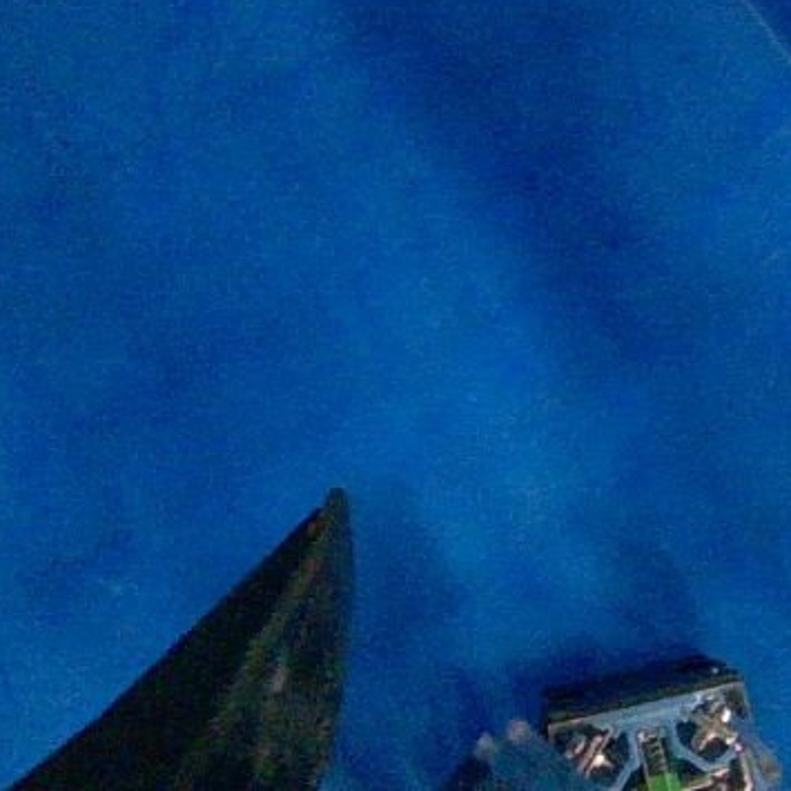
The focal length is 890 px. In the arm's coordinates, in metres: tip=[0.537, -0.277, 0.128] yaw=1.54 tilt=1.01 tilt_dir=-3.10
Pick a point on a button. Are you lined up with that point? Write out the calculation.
Button: at (660, 756)
Spot straight below the gripper: (593, 639)
Gap right in the picture: about 0.011 m
Gap up in the picture: about -0.020 m
Picture right, in the arm's axes = (cos(yaw), sin(yaw)) = (cos(1.54), sin(1.54)) = (0.031, 1.000)
Picture up, in the arm's axes = (-sin(yaw), cos(yaw)) = (-1.000, 0.031)
Move = gap right * picture right + gap up * picture up = 0.011 * (0.031, 1.000) + (-0.020) * (-1.000, 0.031) = (0.020, 0.010) m
New position = tip + move = (0.537, -0.277) + (0.020, 0.010) = (0.557, -0.267) m
Distance to move = sqrt(0.020^2 + 0.010^2) = 0.022 m
Lined up (within 0.02 m)? 0.022 >= 0.02, so no
